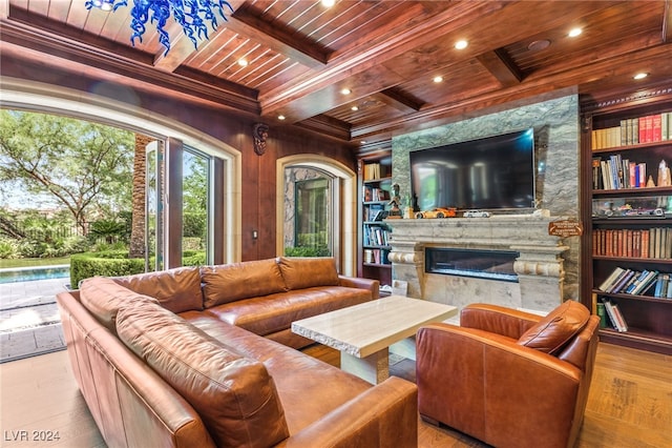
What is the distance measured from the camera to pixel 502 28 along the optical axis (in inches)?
90.4

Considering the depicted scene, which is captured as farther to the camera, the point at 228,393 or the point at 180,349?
the point at 180,349

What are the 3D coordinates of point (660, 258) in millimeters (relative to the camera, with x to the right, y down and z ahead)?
(3121, 328, 3113)

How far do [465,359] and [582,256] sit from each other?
8.64ft

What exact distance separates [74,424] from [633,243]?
16.0 ft

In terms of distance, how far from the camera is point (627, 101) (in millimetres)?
3254

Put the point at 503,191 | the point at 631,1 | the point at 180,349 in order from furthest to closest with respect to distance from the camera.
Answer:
the point at 503,191, the point at 631,1, the point at 180,349

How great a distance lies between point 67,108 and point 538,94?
474 cm

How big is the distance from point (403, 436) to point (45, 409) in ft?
7.81

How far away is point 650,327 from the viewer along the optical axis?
3312 mm

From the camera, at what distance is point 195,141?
3.89 meters

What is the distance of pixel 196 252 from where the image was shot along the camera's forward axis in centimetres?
448

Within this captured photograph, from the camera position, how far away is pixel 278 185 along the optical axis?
15.2 ft

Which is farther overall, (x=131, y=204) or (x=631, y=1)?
(x=131, y=204)

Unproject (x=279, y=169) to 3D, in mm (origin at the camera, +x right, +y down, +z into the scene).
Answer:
(-810, -780, 4676)

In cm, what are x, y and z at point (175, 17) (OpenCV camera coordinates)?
(-79, -102, 160)

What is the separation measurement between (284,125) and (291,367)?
361 centimetres

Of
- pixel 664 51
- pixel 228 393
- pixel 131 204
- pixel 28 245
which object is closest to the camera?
pixel 228 393

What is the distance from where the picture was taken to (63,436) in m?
1.86

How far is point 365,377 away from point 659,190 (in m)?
3.42

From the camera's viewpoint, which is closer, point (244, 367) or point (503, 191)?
point (244, 367)

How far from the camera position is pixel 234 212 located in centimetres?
421

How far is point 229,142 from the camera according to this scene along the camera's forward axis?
4152 mm
